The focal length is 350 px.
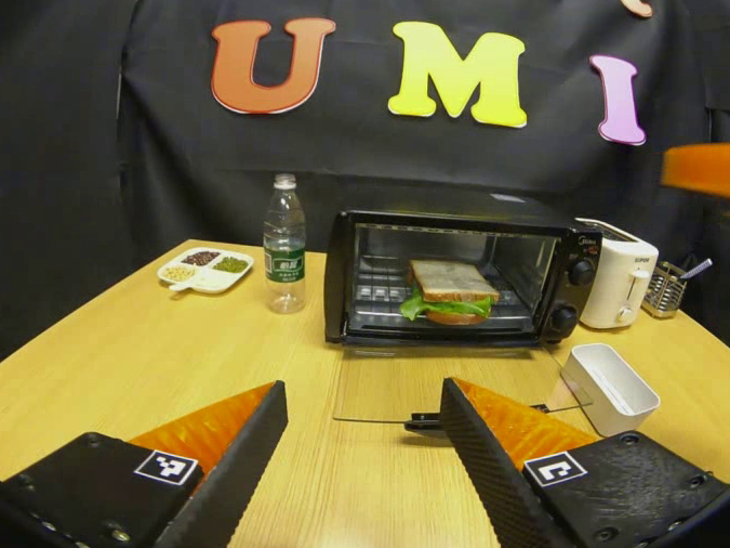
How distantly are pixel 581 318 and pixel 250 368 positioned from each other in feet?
1.566

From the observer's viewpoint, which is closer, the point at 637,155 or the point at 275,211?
the point at 275,211

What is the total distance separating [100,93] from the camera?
52.6 cm

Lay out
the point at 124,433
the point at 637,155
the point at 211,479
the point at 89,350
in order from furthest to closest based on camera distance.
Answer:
the point at 637,155 → the point at 89,350 → the point at 124,433 → the point at 211,479

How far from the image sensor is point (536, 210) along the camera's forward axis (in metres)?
0.428

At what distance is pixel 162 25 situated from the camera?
538mm

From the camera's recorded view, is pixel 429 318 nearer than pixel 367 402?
No

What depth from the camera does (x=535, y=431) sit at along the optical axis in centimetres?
9.5

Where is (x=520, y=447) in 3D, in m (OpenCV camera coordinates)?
(0.047, 0.062, 0.086)

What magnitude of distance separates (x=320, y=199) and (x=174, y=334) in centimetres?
48.0

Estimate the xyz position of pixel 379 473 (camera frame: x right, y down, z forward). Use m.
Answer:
(0.011, 0.192, 0.246)

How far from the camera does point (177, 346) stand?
38.1 centimetres

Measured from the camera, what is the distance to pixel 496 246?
0.555 meters

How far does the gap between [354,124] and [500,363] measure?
62.1 centimetres

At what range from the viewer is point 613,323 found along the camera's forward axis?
1.435 ft

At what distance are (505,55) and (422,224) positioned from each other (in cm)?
67.3

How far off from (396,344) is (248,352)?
179 millimetres

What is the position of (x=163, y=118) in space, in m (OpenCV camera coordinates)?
(-0.497, -0.413, 0.657)

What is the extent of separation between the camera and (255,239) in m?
0.797

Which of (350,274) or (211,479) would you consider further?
(350,274)

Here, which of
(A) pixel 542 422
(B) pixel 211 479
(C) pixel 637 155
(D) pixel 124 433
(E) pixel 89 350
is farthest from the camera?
(C) pixel 637 155

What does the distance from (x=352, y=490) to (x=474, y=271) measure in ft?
1.142

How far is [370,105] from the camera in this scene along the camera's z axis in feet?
2.253
